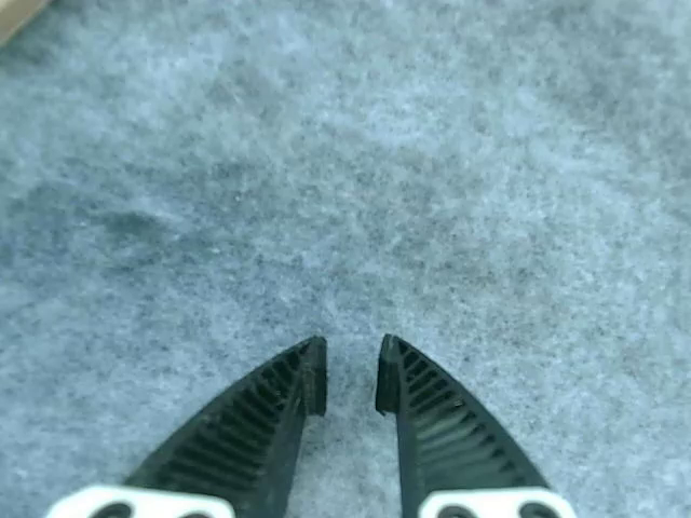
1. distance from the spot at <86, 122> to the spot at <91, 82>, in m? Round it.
About 0.01 metres.
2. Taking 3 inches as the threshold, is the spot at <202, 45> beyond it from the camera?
Yep.
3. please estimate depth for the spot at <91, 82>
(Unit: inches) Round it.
It's 4 inches away.
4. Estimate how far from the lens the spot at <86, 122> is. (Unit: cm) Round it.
Estimated at 11 centimetres.
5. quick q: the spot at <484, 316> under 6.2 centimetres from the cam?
Nope.
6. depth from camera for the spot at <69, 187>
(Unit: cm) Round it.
Roughly 11 centimetres.
